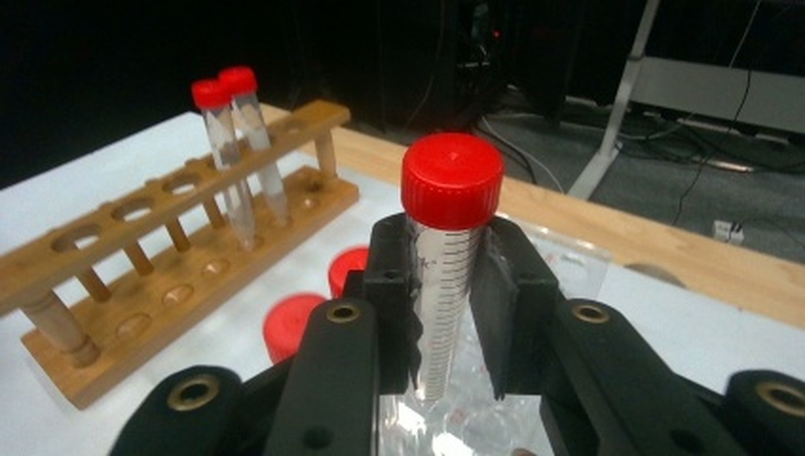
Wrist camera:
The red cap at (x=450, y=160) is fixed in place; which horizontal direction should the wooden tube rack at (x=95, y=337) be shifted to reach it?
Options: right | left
right

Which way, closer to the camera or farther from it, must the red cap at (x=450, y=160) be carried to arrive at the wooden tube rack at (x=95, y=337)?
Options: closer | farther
farther

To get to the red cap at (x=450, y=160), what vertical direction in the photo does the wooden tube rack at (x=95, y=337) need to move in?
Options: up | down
up

